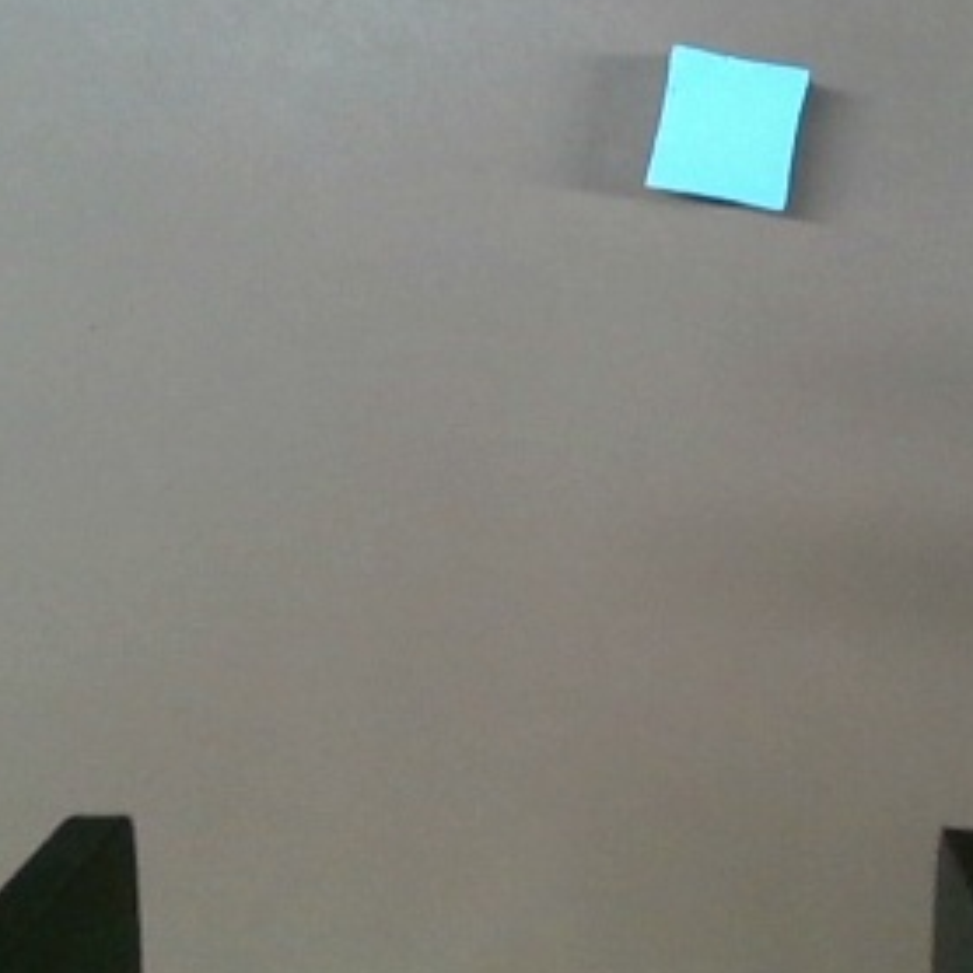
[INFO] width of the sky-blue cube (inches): 2.2
